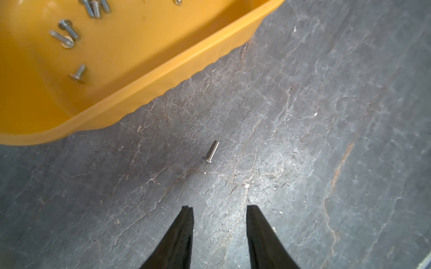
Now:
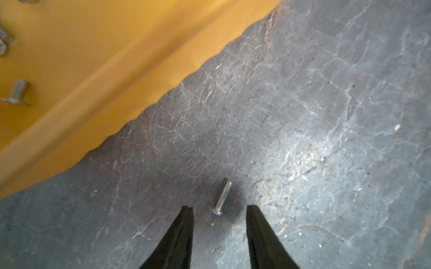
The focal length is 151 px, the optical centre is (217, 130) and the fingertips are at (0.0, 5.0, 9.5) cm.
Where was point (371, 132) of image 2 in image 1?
[301, 116]
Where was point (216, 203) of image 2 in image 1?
[208, 157]
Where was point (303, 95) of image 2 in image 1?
[263, 91]
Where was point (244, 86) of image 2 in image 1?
[228, 83]
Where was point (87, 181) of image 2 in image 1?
[117, 139]
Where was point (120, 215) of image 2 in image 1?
[139, 165]
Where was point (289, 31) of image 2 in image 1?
[255, 55]
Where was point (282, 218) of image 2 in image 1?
[250, 169]
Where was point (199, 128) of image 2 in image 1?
[200, 107]
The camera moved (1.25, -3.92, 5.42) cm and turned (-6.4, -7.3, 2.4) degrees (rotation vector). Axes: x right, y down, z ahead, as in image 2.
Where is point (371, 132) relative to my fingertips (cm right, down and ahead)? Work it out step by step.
In image 1: (301, 116)
Lens distortion: small
Corrected for the turn = (301, 116) rotated by (6.4, 7.3, -2.4) degrees = (329, 92)
Parallax in x = 329 − 371 = -42 px
Pixels from centre = 329 − 217 = 112 px
Depth = (focal length × move right − pixels from centre × move ahead) / parallax = (151 × 1.25 − 112 × 5.42) / (-42) = (188.75 − 607.04) / (-42) = -418.29 / (-42) = 10.0 cm
Right of the camera = (x − centre x) × depth / focal length = (371 − 217) × 10.0 / 151 = 10.2 cm
Down from the camera = (y − centre y) × depth / focal length = (132 − 130) × 10.0 / 151 = 0.1 cm
Offset = (right, down, depth) − fingertips = (10.2, 0.1, 10.0) − (0.0, 5.0, 9.5) = (10.2, -4.9, 0.5) cm
If I closed now, would that point be between the fingertips? no
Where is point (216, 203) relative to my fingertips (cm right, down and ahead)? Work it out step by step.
In image 1: (208, 157)
Lens distortion: small
Corrected for the turn = (208, 157) rotated by (6.4, 7.3, -2.4) degrees = (228, 140)
Parallax in y = 140 − 203 = -63 px
Pixels from centre = 140 − 130 = 10 px
Depth = (focal length × move down − pixels from centre × move ahead) / parallax = (151 × (-3.92) − 10 × 5.42) / (-63) = (-591.92 − 54.2) / (-63) = -646.12 / (-63) = 10.3 cm
Right of the camera ≈ -0.1 cm
Down from the camera ≈ 4.7 cm
Offset = (right, down, depth) − fingertips = (-0.1, 4.7, 10.3) − (0.0, 5.0, 9.5) = (-0.1, -0.3, 0.8) cm
If I closed now, would that point be between the fingertips? maybe
